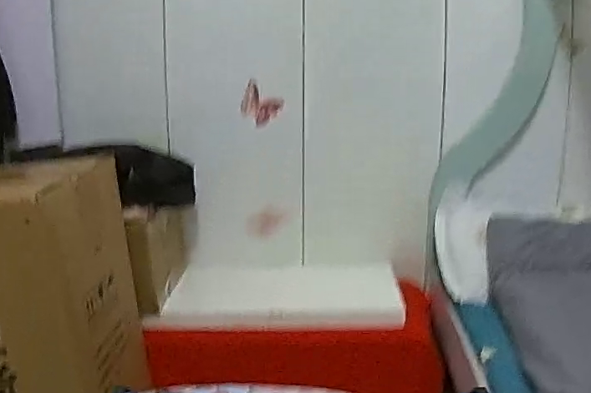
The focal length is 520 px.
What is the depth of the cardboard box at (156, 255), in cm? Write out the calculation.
Real size ≈ 26.7 cm
Endpoints: (156, 209), (156, 314)
Apparent size = 314 - 209 = 105 px
Depth = focal length * real size / apparent size = 520 * 26.7 / 105 = 132.2 cm
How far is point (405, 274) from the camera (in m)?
1.570
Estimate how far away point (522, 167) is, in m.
1.408
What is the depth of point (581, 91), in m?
1.306
